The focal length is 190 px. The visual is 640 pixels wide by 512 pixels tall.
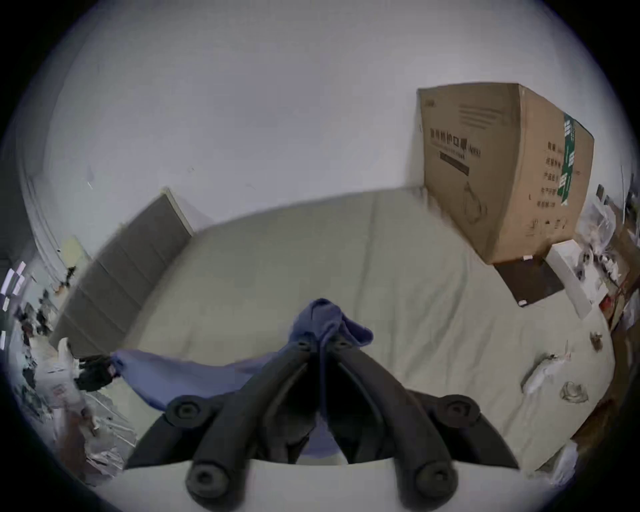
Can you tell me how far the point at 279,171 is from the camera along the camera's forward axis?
0.892 metres

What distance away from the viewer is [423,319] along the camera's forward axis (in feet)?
1.223

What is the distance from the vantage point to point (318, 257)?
61.7cm

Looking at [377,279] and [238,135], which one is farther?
[238,135]

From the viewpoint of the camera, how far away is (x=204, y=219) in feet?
3.629

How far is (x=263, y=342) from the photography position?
428 mm

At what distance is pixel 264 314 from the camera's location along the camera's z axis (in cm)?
49.2

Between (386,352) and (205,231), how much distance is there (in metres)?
1.201

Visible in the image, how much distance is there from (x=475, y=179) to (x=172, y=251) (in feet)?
4.931

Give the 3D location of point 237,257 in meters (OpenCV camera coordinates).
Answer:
(-0.343, 0.005, 0.740)

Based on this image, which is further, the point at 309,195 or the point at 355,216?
the point at 309,195

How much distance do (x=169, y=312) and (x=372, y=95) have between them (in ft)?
4.105

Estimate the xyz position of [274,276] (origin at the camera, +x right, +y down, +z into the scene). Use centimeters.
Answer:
(-14.7, 6.5, 59.9)

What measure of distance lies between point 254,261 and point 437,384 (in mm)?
670

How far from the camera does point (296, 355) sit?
8.3 cm

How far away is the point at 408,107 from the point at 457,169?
1.314 feet

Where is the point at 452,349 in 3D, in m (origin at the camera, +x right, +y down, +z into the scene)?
(0.275, 0.194, 0.299)

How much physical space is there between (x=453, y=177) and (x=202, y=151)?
1.198m

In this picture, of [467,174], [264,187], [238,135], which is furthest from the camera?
[264,187]

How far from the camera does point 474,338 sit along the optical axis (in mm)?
296

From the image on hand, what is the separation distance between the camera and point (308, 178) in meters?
0.911

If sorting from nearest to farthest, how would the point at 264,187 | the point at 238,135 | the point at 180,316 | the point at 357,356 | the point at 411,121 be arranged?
the point at 357,356 < the point at 180,316 < the point at 411,121 < the point at 238,135 < the point at 264,187

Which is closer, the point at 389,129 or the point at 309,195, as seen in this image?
the point at 389,129
